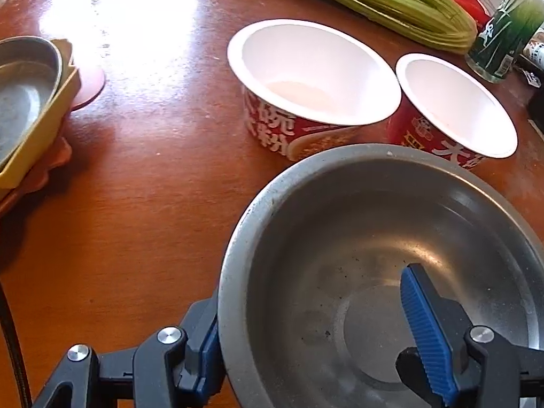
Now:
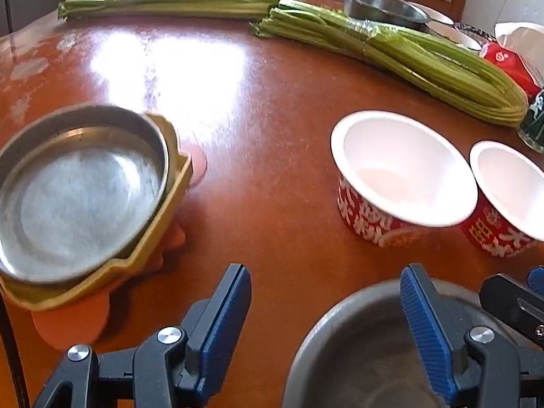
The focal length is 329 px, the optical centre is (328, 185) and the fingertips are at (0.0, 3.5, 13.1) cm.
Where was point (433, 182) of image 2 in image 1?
[354, 92]
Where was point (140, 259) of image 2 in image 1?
[13, 171]
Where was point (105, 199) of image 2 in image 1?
[7, 127]
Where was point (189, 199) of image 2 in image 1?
[92, 121]
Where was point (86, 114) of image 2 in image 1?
[1, 51]
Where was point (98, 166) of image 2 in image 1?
[6, 98]
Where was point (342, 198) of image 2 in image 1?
[246, 108]
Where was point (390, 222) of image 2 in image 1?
[292, 125]
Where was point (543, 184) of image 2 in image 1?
[487, 101]
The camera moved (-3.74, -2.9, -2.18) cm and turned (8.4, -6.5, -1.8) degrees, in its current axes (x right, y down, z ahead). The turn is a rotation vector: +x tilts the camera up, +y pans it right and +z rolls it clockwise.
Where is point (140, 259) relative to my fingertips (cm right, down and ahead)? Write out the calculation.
In image 1: (13, 171)
Lens distortion: too large to triangulate
Estimated depth ~ 13.0 cm
Right of the camera ~ -8.6 cm
Down from the camera ~ 3.4 cm
From the fingertips = (right, down, depth) - fingertips = (-8.6, 3.4, 13.0) - (0.0, 3.5, 13.1) = (-8.6, -0.1, -0.1) cm
Would closing now pinch that exact spot? no
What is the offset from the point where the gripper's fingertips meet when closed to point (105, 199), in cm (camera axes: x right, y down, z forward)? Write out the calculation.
In image 1: (7, 127)
Lens distortion: too large to triangulate
Estimated depth ~ 16.7 cm
Right of the camera ~ -13.6 cm
Down from the camera ~ 0.8 cm
From the fingertips = (right, down, depth) - fingertips = (-13.6, 0.8, 16.7) - (0.0, 3.5, 13.1) = (-13.6, -2.7, 3.6) cm
Would closing now pinch that exact spot? no
